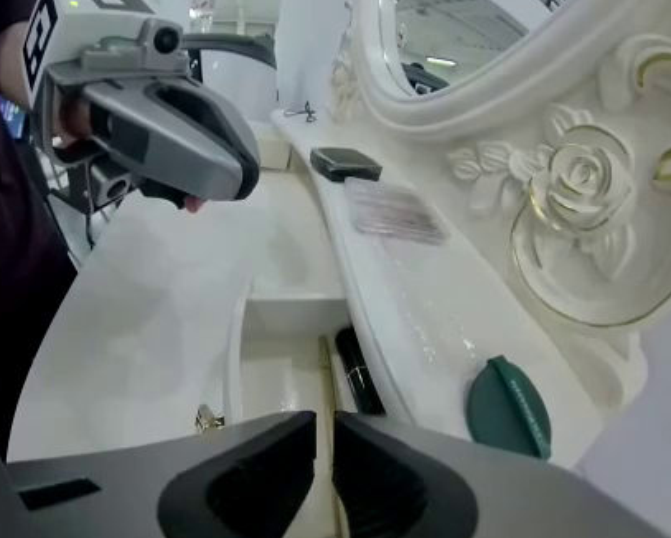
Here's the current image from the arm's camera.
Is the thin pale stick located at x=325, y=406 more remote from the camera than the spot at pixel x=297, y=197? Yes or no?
no
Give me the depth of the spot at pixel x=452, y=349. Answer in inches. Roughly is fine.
The camera is 5 in from the spot at pixel x=452, y=349.
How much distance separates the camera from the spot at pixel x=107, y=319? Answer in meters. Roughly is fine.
0.19 m from the camera.
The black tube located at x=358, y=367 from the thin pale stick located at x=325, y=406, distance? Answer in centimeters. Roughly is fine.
I'd say 4 cm.
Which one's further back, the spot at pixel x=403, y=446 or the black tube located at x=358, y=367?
The black tube located at x=358, y=367 is the more distant one.
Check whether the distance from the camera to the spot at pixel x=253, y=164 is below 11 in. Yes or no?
yes
